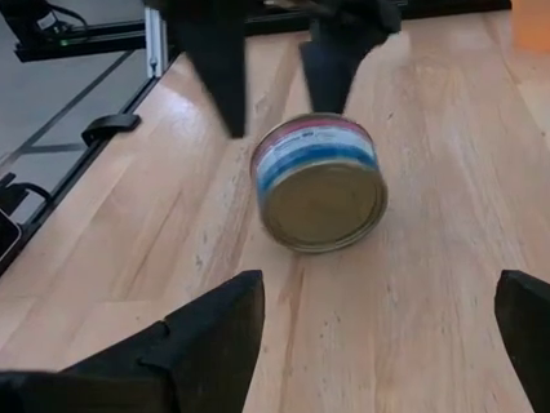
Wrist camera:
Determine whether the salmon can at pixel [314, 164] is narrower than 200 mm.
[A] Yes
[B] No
[A] Yes
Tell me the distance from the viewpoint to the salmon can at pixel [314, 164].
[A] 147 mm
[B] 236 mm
[B] 236 mm
